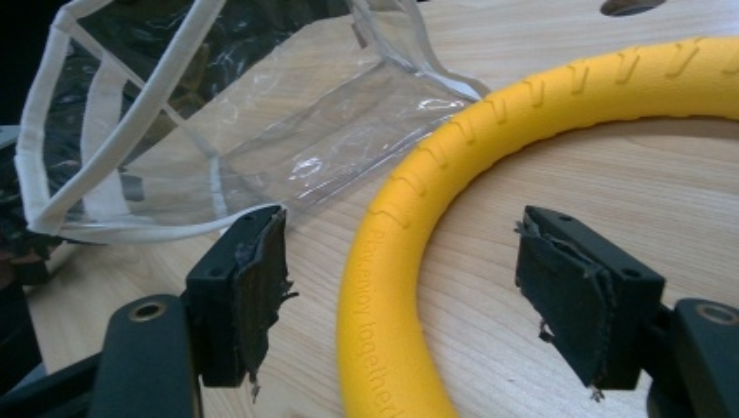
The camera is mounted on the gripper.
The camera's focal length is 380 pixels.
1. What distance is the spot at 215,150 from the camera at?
469 mm
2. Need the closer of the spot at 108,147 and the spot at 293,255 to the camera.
the spot at 108,147
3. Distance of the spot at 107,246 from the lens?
414 mm
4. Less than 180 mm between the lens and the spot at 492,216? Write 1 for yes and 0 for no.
0
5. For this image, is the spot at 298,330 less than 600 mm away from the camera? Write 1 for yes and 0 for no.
1
